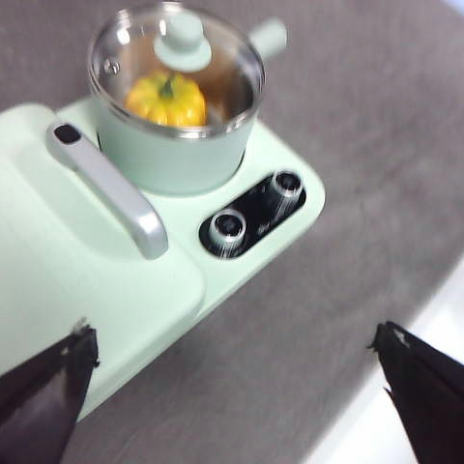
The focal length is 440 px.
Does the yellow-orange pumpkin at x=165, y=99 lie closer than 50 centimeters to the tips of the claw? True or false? True
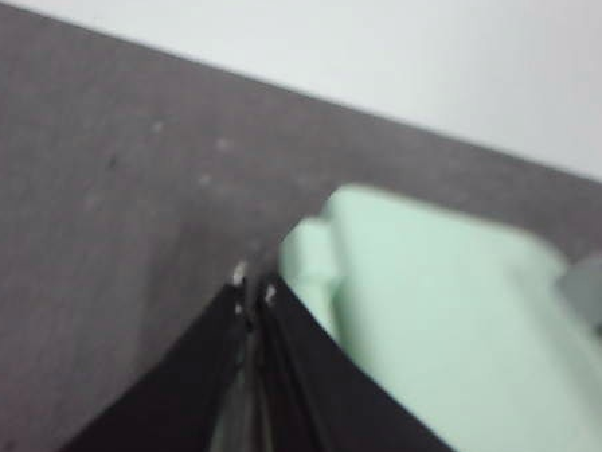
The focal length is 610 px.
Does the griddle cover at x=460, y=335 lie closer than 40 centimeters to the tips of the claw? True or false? True
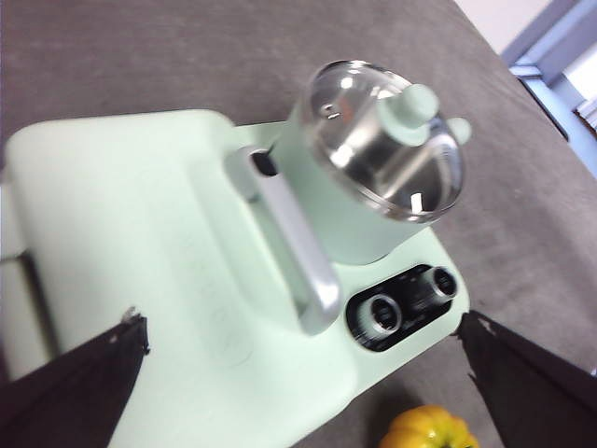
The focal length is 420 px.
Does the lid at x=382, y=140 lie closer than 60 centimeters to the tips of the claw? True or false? True
